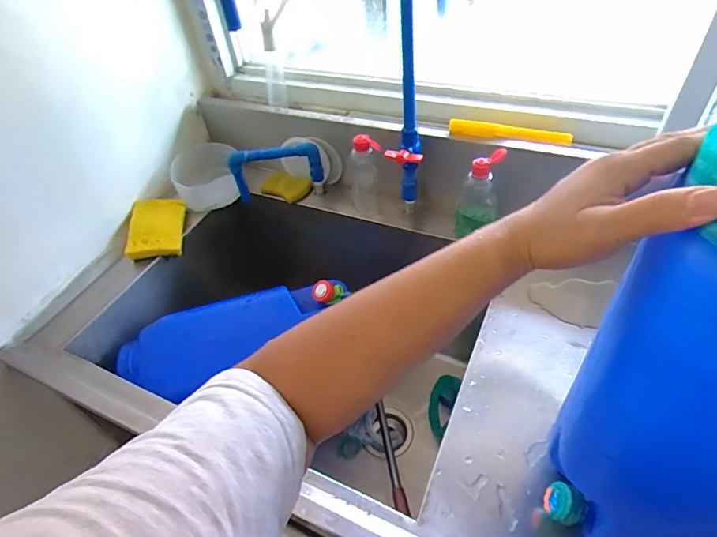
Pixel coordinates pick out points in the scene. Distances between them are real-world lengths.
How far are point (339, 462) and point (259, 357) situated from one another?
2.387 ft

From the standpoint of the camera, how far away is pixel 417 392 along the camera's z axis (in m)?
1.01

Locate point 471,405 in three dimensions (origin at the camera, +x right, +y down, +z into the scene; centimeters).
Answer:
(14.9, 18.0, 58.4)

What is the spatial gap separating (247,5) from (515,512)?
3.099 ft

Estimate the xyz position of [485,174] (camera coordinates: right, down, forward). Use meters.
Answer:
(0.204, -0.150, 0.713)

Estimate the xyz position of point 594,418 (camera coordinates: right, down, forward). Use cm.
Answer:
(18.9, 12.0, 35.6)

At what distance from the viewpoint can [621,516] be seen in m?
0.38

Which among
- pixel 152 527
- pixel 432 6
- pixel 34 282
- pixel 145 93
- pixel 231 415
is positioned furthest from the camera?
pixel 432 6

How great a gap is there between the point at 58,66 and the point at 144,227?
0.41 metres

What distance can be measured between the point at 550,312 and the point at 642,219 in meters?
0.48

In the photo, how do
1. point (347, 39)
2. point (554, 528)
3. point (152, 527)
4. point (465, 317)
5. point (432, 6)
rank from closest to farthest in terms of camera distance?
1. point (152, 527)
2. point (465, 317)
3. point (554, 528)
4. point (347, 39)
5. point (432, 6)

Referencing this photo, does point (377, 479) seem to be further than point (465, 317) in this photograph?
Yes

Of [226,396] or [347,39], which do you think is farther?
[347,39]

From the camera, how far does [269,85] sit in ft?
3.01

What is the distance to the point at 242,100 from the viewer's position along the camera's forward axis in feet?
3.37

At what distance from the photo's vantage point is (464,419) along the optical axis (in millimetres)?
574

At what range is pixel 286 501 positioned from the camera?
10.85 inches

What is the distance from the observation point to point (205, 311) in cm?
79.0

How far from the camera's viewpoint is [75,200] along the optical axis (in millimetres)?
717

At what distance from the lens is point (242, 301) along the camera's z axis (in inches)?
31.08

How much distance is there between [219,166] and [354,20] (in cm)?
63.9

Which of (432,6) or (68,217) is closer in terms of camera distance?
(68,217)

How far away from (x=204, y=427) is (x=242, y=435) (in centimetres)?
2.1
